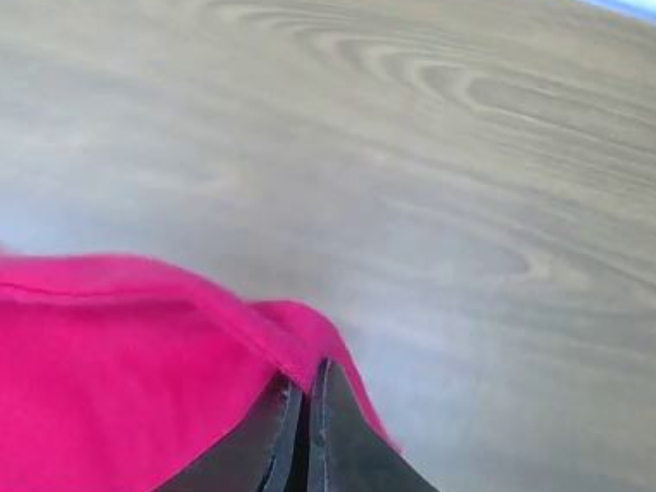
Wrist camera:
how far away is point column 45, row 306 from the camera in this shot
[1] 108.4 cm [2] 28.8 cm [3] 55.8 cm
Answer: [2] 28.8 cm
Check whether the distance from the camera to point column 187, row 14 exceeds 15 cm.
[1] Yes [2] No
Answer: [1] Yes
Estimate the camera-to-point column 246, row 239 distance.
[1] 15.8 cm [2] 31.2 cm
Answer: [2] 31.2 cm
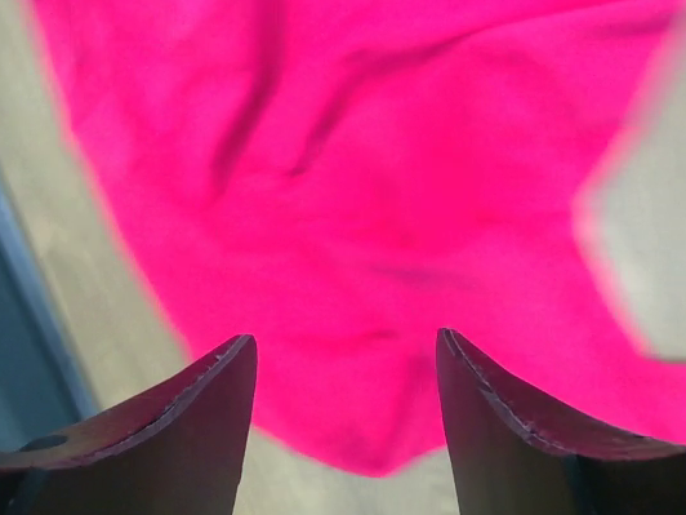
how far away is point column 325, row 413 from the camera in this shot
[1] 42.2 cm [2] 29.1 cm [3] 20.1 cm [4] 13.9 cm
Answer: [2] 29.1 cm
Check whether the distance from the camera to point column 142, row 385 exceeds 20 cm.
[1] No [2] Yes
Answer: [2] Yes
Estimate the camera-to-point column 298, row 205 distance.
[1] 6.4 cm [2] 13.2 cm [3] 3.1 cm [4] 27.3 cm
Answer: [4] 27.3 cm
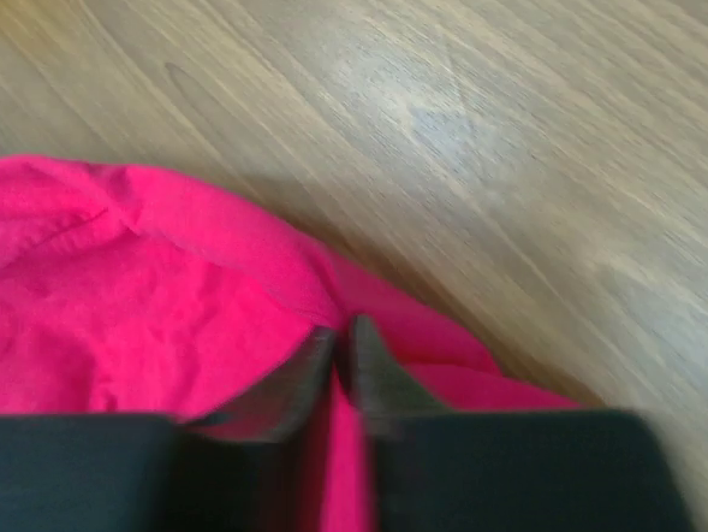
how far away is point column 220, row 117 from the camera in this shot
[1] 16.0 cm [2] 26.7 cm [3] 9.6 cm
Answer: [2] 26.7 cm
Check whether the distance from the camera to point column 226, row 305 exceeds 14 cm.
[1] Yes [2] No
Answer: [1] Yes
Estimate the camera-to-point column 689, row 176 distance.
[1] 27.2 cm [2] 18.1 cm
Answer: [2] 18.1 cm
